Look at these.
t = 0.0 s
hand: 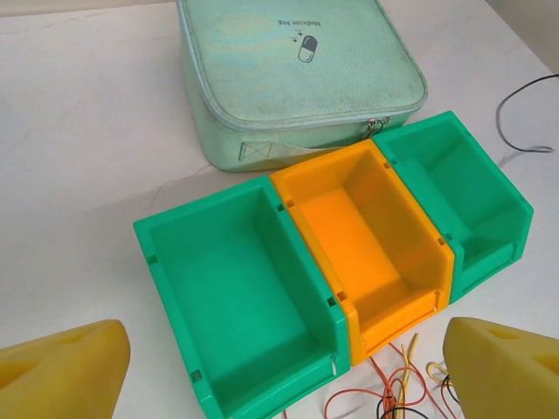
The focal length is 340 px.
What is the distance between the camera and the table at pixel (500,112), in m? Its depth is about 0.533 metres.
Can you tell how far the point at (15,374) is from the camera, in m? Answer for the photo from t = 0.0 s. Roughly 0.072 metres.
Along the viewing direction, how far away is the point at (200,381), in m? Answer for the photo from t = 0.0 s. I'd estimate 0.228 metres.
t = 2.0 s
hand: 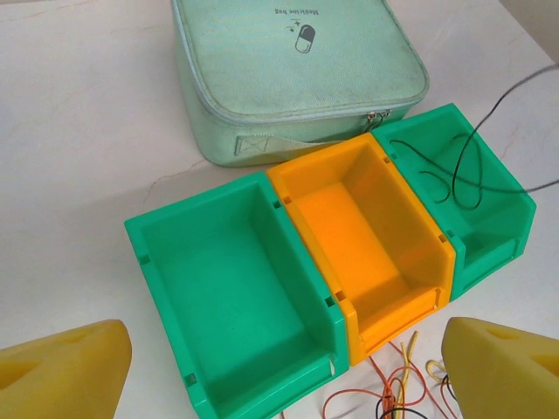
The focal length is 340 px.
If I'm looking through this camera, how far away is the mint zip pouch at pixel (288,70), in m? It's 0.342 metres away.
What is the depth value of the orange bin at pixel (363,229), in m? Looks like 0.378 metres.
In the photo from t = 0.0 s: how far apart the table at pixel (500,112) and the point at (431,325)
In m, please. Looks like 0.374 metres.
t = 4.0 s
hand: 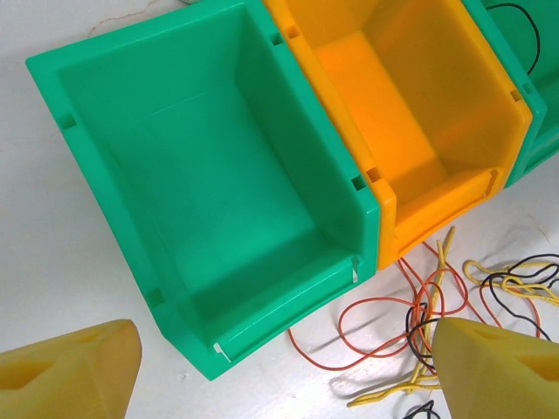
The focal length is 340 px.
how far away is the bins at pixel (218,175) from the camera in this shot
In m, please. Around 0.239 metres.
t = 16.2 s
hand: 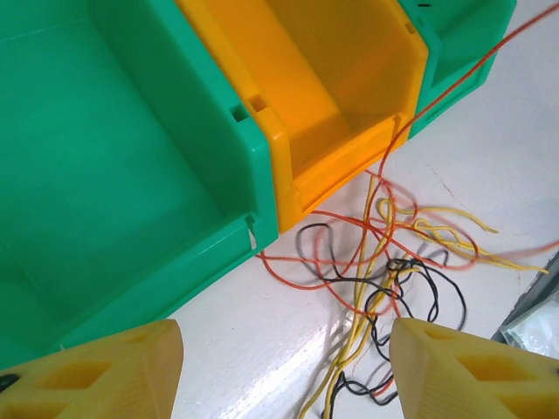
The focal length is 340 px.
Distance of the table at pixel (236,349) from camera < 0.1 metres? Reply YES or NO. NO
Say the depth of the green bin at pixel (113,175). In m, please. Approximately 0.186 metres.
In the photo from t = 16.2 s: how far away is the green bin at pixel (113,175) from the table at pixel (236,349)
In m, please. Just about 0.119 metres.
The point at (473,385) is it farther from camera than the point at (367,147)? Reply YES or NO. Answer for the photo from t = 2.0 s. NO
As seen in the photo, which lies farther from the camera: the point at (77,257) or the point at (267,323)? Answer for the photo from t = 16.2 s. It would be the point at (267,323).
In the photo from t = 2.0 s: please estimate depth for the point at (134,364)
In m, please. 0.287 metres or so.
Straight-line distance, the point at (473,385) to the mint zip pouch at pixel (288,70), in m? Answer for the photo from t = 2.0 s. ~0.320 metres
